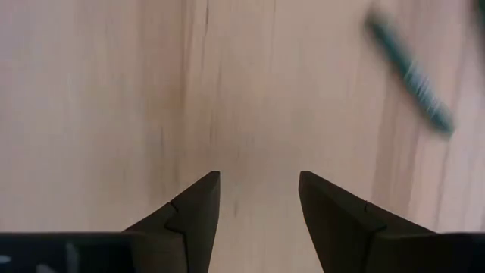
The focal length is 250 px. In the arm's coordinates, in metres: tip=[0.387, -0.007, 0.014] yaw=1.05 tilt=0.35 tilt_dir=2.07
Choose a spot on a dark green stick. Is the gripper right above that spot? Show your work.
Dark green stick: at (414, 72)
Going straight down, the gripper lands at: (254, 172)
Gap right in the picture ~ 0.094 m
Gap up in the picture ~ 0.055 m
Picture right, in the arm's axes = (cos(yaw), sin(yaw)) = (cos(1.05), sin(1.05)) = (0.498, 0.867)
Picture up, in the arm's axes = (-sin(yaw), cos(yaw)) = (-0.867, 0.498)
Move = gap right * picture right + gap up * picture up = 0.094 * (0.498, 0.867) + 0.055 * (-0.867, 0.498) = (-0.001, 0.109) m
Goal = tip + move = (0.387, -0.007) + (-0.001, 0.109) = (0.386, 0.102) m
Length of the move = sqrt((-0.001)**2 + 0.109**2) = 0.109 m
Lined up (within 0.02 m)? 0.109 >= 0.02, so no
